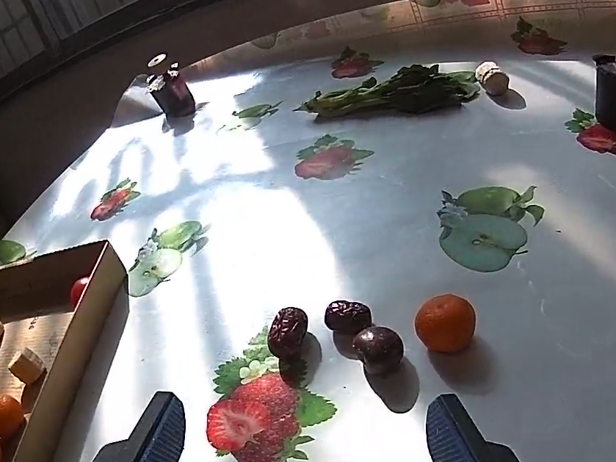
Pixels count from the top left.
If you edit the photo so the red date and the small orange at (446,322) trade places, would the red date then be on the left or right of the small orange at (446,322)?
1. left 2. right
2

If you sort the small orange at (446,322) and the red date by negative x ascending, which is at index 0, the red date or the small orange at (446,322)?
1. the red date 2. the small orange
2

